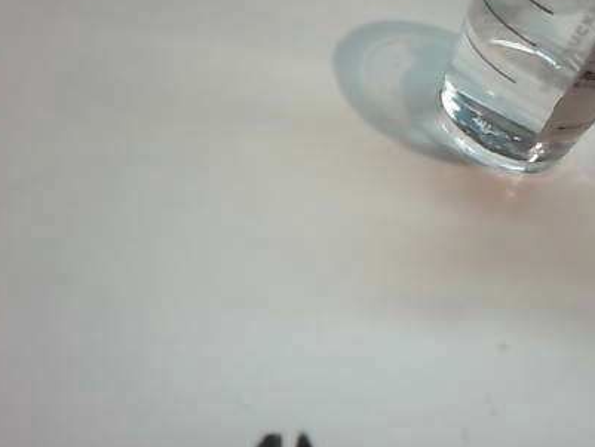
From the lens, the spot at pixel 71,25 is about 28.5 cm away.
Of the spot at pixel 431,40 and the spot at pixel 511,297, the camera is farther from the spot at pixel 431,40.
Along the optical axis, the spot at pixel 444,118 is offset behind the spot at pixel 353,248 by 5.4 cm.
